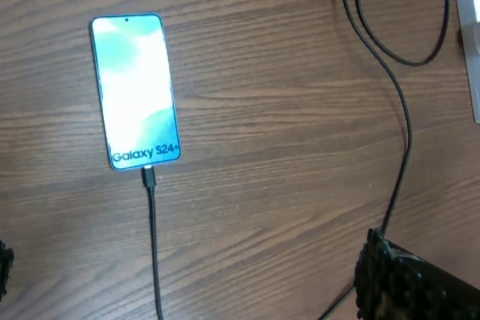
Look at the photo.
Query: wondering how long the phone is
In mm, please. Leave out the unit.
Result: 156
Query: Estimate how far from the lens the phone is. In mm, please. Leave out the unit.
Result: 385
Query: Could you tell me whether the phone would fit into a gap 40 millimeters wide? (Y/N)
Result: N.
